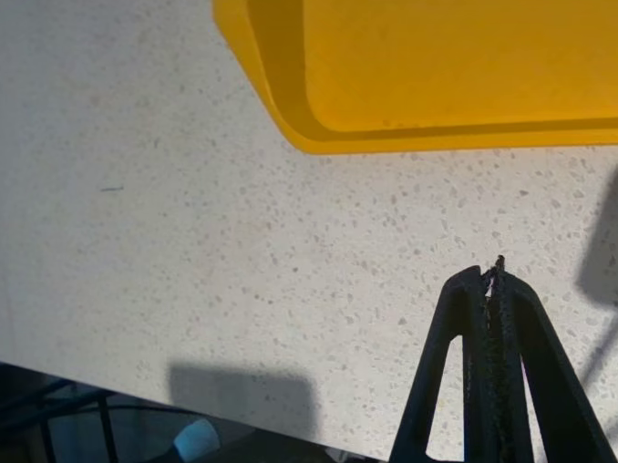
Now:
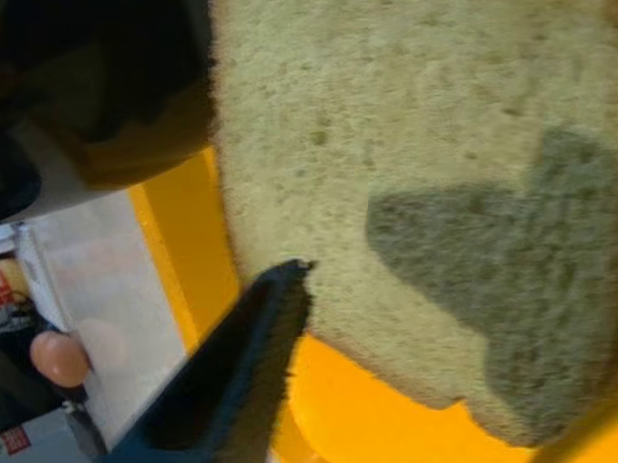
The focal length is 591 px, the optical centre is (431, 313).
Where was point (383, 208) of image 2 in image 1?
out of view
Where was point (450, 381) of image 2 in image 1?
out of view
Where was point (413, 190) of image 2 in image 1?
out of view
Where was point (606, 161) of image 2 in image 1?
out of view
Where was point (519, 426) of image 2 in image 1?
out of view
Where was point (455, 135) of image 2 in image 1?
out of view
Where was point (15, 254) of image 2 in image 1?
out of view
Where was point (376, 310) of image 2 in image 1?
out of view
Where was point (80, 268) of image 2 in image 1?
out of view
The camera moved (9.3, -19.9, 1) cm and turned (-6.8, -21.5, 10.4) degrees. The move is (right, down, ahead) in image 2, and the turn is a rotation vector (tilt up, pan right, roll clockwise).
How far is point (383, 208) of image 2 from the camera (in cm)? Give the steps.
Same point in image 1: out of view, so can't triangulate
Estimated depth ≈ 13.6 cm
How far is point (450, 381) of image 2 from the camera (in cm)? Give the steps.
Same point in image 1: out of view, so can't triangulate
Estimated depth ≈ 13.6 cm
